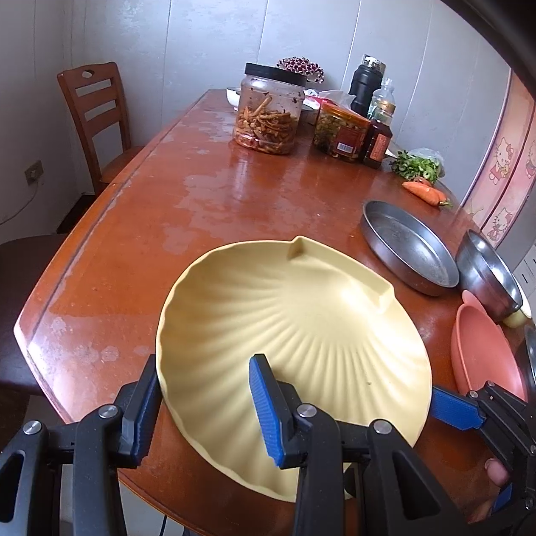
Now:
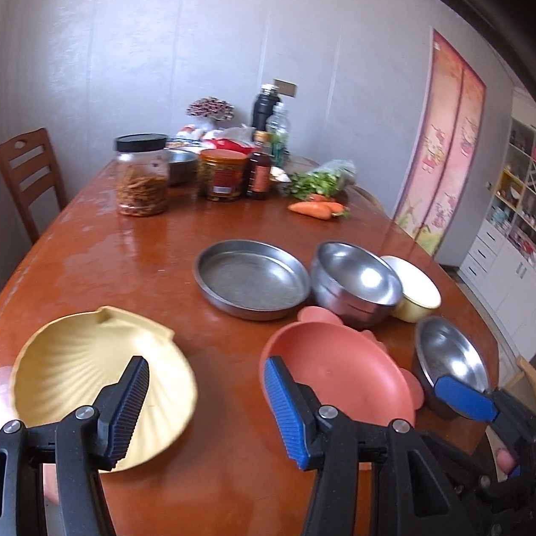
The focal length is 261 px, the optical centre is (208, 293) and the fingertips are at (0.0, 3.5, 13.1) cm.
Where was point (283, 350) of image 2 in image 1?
[458, 331]
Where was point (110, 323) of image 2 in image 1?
[304, 261]
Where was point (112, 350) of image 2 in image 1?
[307, 300]
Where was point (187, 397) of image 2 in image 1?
[424, 375]
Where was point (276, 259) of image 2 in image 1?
[417, 233]
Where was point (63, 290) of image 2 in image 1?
[193, 214]
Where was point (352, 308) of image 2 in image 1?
[495, 300]
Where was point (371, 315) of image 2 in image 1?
[504, 310]
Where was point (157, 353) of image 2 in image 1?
[370, 312]
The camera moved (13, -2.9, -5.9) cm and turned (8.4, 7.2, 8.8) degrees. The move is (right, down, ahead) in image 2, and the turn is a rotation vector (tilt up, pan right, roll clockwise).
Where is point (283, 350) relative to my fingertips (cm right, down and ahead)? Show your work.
Match in image 1: (458, 331)
Lens distortion: too large to triangulate
Depth ≈ 22.3 cm
Right of the camera ≈ 6.7 cm
Down from the camera ≈ 5.1 cm
From the fingertips = (right, down, depth) − fingertips = (6.7, 5.1, 22.3) − (0.0, 3.5, 13.1) = (6.7, 1.6, 9.2) cm
Would the fingertips close on that exact spot? no
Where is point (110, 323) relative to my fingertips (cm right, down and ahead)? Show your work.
Match in image 1: (304, 261)
Lens distortion: small
With the camera's turn undone = (304, 261) rotated by (-8.4, -7.2, -8.8) degrees = (265, 289)
Disparity in x = 265 − 110 = 155 px
Pixels from centre = 265 − 208 = 57 px
Depth = (focal length × move right − pixels from centre × move ahead) ÷ disparity = (261 × 13 − 57 × (-5.9)) ÷ 155 = (3393 − (-336.3)) ÷ 155 = 3729.3 ÷ 155 = 24.1 cm
Right of the camera ≈ -9.6 cm
Down from the camera ≈ 2.9 cm
From the fingertips = (right, down, depth) − fingertips = (-9.6, 2.9, 24.1) − (0.0, 3.5, 13.1) = (-9.6, -0.6, 11.0) cm
Would the fingertips close on that exact spot? no
